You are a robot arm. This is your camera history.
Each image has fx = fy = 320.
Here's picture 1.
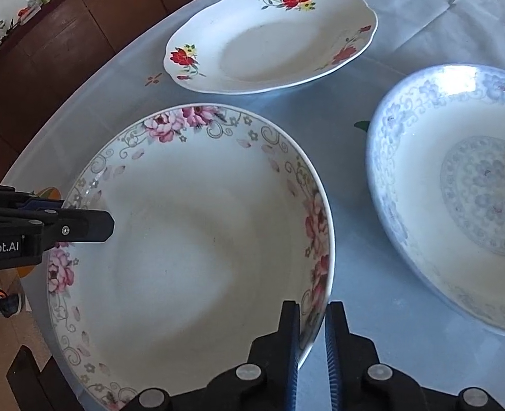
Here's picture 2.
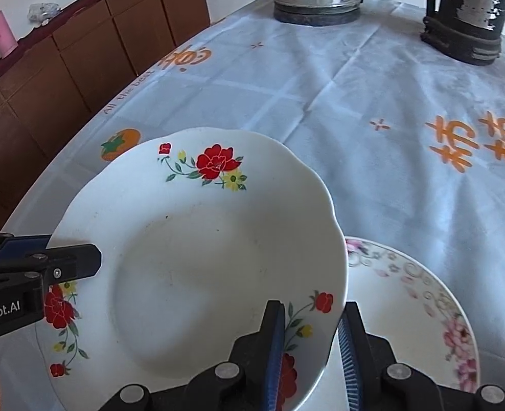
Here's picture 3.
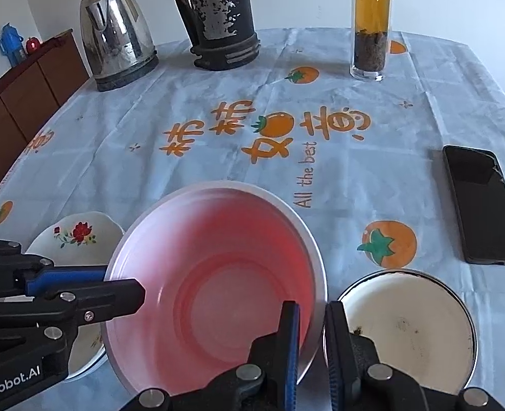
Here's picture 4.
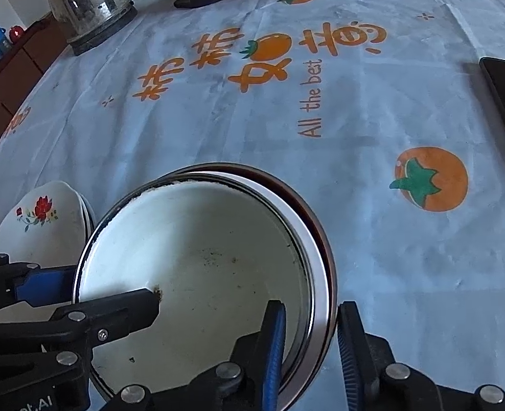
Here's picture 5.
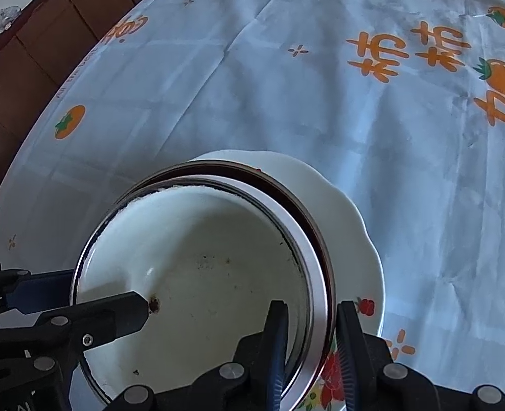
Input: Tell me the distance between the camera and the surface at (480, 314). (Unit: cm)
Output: ~15.3 centimetres.
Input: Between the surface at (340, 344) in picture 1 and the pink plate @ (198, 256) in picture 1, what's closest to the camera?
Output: The surface at (340, 344) in picture 1.
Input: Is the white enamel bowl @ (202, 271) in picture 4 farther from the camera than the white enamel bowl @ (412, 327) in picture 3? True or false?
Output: False.
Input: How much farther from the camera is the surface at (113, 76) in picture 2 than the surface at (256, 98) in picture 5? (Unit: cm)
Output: 153.6 centimetres.
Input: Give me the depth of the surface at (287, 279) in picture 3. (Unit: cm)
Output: ~16.0 centimetres.
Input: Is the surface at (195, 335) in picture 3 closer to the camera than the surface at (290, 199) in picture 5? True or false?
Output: False.
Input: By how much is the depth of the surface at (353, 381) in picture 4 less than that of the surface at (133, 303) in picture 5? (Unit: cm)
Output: 5.5 centimetres.
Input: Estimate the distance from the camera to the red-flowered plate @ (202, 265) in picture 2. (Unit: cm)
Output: ~16.4 centimetres.
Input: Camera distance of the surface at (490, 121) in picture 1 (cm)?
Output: ~16.0 centimetres.
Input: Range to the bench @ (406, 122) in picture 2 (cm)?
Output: ~29.4 centimetres.
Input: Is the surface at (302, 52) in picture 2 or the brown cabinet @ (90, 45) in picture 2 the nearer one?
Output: The surface at (302, 52) in picture 2.
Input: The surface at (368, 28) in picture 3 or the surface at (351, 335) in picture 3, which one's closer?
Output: The surface at (351, 335) in picture 3.
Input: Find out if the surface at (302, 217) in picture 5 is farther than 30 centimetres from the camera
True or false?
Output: False.
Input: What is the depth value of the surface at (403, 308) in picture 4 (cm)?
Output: ~15.2 centimetres.
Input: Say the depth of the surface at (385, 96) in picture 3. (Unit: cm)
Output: ~42.6 centimetres.
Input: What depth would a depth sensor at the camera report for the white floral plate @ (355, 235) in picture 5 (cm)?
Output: ~15.6 centimetres.
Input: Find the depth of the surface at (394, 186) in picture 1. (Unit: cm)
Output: ~15.1 centimetres.
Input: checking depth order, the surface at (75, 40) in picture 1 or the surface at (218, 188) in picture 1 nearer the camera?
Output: The surface at (218, 188) in picture 1.
